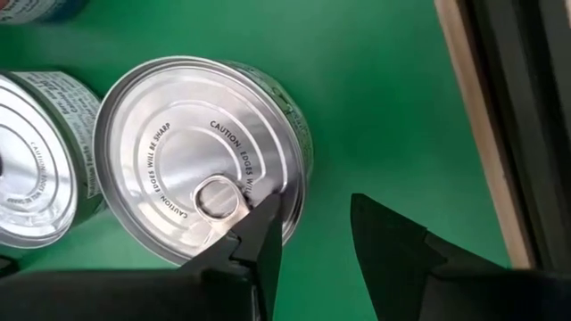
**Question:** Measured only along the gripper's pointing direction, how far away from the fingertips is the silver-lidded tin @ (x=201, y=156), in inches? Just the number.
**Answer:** 0.3

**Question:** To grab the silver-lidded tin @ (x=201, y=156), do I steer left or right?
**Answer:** left

